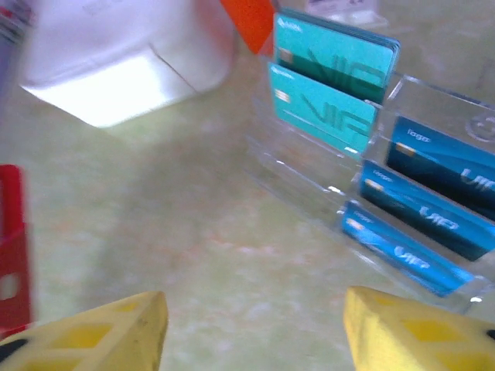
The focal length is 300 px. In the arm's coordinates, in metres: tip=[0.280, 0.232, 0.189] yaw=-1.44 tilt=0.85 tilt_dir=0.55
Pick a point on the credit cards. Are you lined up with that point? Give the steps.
Credit cards: pixel (329, 81)
Going straight down, the gripper lands at: (347, 291)
Error right in the picture ~ 0.019 m (measured parallel to the ground, though from here the point appears left of the landing spot)
Error up in the picture ~ 0.136 m
Picture right, in the arm's axes = (cos(yaw), sin(yaw)) = (cos(-1.44), sin(-1.44)) = (0.130, -0.991)
Picture up, in the arm's axes = (-sin(yaw), cos(yaw)) = (0.991, 0.130)
Move = error right * picture right + error up * picture up = 0.019 * (0.130, -0.991) + 0.136 * (0.991, 0.130) = (0.137, -0.001) m
New position = tip + move = (0.280, 0.232) + (0.137, -0.001) = (0.417, 0.231) m
Length of the move = sqrt(0.137**2 + (-0.001)**2) = 0.137 m
Lined up (within 0.02 m)? 0.137 >= 0.02, so no
